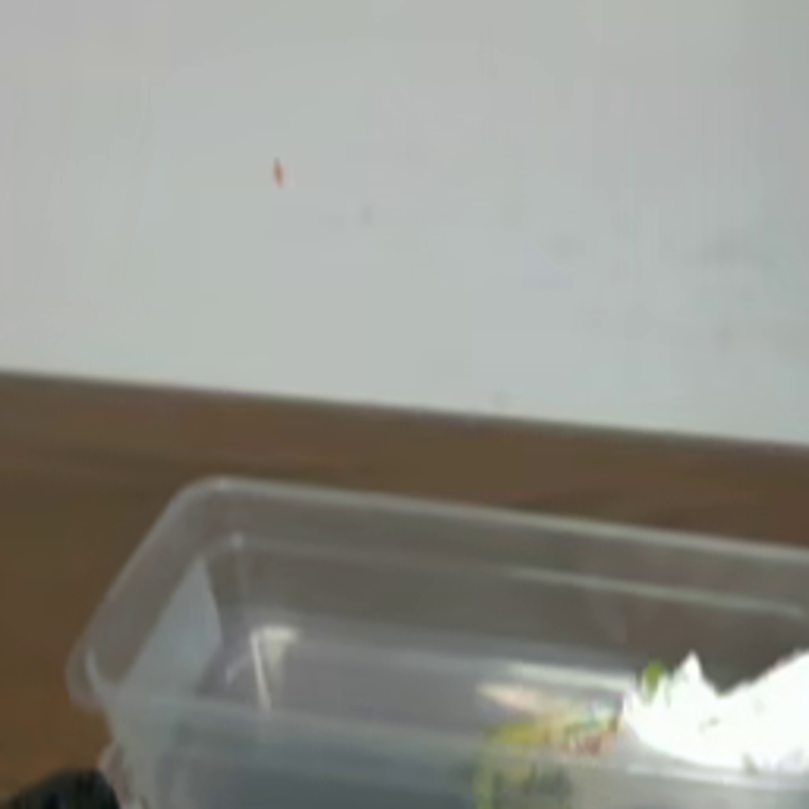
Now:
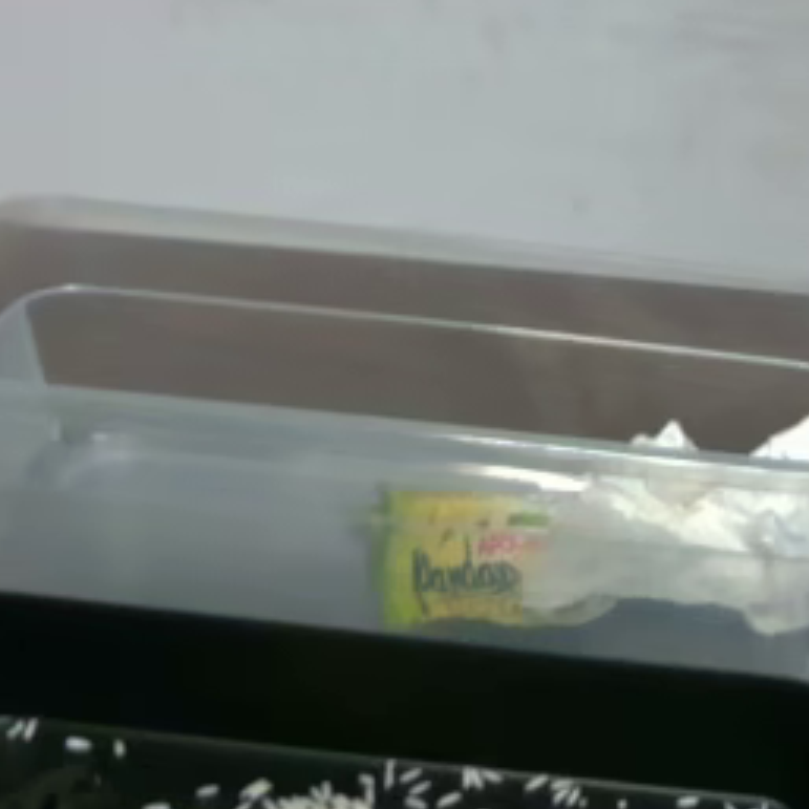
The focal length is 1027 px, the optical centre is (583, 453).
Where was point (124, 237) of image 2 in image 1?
[276, 502]
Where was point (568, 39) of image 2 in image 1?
[624, 256]
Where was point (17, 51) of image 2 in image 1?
[168, 261]
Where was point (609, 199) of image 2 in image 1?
[658, 376]
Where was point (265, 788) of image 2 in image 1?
out of view
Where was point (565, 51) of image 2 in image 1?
[621, 265]
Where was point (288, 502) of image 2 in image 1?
[409, 771]
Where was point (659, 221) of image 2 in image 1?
[701, 393]
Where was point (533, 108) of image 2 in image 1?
[594, 307]
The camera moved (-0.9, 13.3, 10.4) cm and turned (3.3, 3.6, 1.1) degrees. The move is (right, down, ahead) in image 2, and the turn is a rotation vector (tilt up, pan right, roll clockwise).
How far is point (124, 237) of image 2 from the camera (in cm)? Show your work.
In image 1: (276, 502)
Lens distortion: small
With the camera's turn undone = (276, 502) rotated by (-3.3, -3.6, -1.1) degrees = (204, 570)
Shift in y = 570 - 237 = 333 px
Pixels from centre = 570 - 453 = 117 px
Depth = (focal length × move down - pixels from centre × move ahead) / shift = (1027 × 13.3 - 117 × 10.4) / 333 = (13659.1 - 1216.8) / 333 = 12442.3 / 333 = 37.4 cm
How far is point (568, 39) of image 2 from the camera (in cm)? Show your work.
In image 1: (624, 256)
Lens distortion: small
With the camera's turn undone = (624, 256) rotated by (-3.3, -3.6, -1.1) degrees = (556, 317)
Shift in y = 317 - 39 = 278 px
Pixels from centre = 317 - 453 = -136 px
Depth = (focal length × move down - pixels from centre × move ahead) / shift = (1027 × 13.3 - (-136) × 10.4) / 278 = (13659.1 - (-1414.4)) / 278 = 15073.5 / 278 = 54.2 cm
